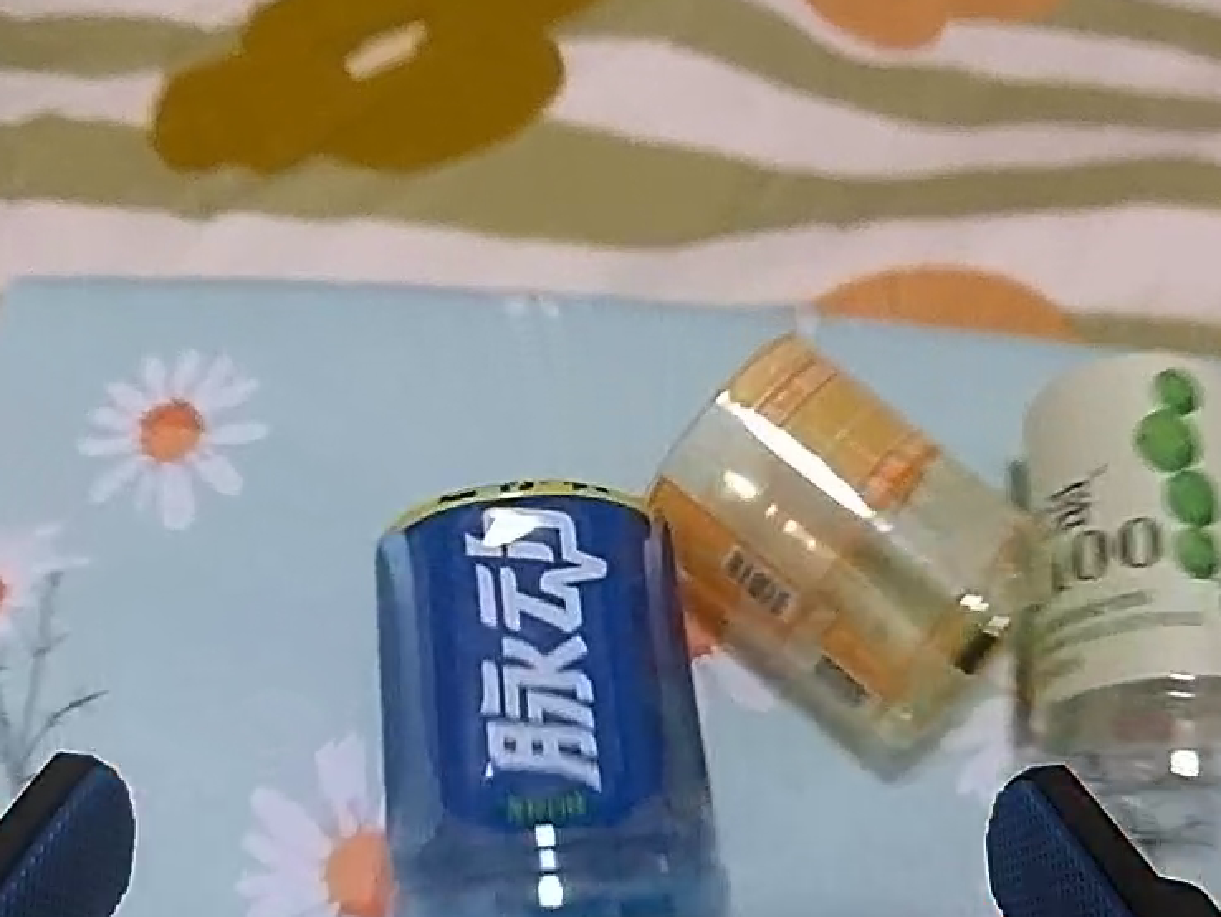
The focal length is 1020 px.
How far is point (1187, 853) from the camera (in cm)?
21.7
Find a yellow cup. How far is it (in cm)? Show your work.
Pixel: (839, 573)
Edges: (684, 432), (985, 667)
Apparent size = sqrt((985 - 684)^2 + (667 - 432)^2) = 382 px
Actual size ≈ 7.9 cm
Distance from the camera = focal length * actual size / apparent size = 1020 * 7.9 / 382 = 21.1 cm
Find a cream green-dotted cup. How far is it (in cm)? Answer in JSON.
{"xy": [1145, 573], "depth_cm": 19.4}
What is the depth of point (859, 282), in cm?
46.1
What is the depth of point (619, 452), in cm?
26.9
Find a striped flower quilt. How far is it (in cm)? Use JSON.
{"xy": [574, 10], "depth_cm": 58.7}
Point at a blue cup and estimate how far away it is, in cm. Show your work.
Pixel: (541, 722)
Edges: (380, 742), (695, 708)
Apparent size = sqrt((695 - 380)^2 + (742 - 708)^2) = 317 px
Actual size ≈ 5.9 cm
Distance from the camera = focal length * actual size / apparent size = 1020 * 5.9 / 317 = 19.0 cm
